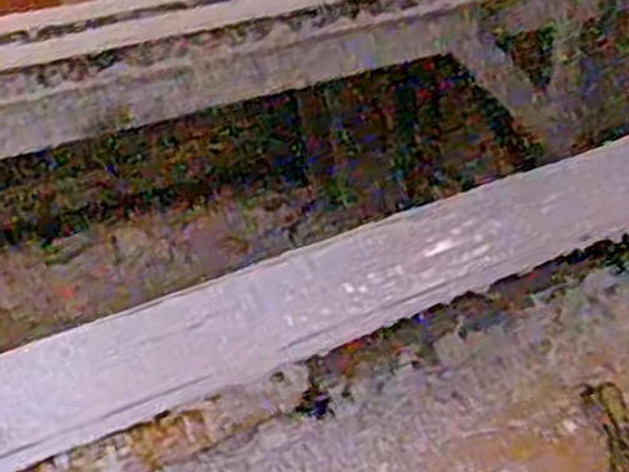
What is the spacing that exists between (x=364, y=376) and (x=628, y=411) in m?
0.196

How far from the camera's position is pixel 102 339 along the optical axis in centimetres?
69.5

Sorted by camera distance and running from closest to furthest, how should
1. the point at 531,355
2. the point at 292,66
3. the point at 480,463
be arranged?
the point at 480,463, the point at 531,355, the point at 292,66

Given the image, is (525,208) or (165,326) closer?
(165,326)

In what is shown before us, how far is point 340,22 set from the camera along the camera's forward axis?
165.9cm

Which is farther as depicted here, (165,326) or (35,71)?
(35,71)

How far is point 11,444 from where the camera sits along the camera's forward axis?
614 millimetres

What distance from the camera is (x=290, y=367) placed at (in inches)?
26.86

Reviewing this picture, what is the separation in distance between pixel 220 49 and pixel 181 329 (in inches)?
38.55

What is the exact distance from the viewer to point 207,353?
2.224 ft

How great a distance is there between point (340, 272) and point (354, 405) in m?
0.106

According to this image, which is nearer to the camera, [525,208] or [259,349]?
[259,349]

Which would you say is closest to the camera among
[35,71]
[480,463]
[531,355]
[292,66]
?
[480,463]

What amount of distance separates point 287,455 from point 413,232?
222 mm

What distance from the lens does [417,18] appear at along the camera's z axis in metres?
1.671

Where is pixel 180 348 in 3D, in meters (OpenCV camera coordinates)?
(-0.097, 0.081, 0.685)

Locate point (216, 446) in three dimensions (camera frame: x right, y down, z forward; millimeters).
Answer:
(-70, 150, 672)

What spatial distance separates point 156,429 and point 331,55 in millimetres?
1120

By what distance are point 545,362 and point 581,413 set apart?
0.066 metres

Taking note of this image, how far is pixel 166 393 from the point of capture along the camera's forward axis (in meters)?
0.655

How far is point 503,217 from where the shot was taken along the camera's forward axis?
0.812 meters

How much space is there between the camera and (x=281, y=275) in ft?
2.424

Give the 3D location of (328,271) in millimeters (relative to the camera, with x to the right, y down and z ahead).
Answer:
(11, 28, 750)
